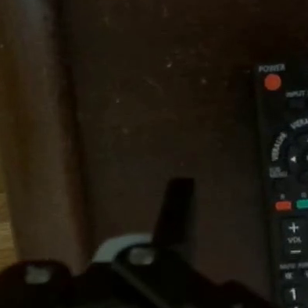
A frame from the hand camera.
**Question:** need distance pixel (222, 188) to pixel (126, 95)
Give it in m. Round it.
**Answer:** About 0.07 m

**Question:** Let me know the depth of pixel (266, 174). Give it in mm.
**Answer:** About 283 mm

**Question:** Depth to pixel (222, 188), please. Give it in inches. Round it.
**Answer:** About 12 in

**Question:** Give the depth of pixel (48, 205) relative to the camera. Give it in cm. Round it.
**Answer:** About 30 cm

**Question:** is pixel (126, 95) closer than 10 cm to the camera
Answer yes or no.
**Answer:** No

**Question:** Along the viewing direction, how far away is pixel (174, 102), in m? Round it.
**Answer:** About 0.31 m

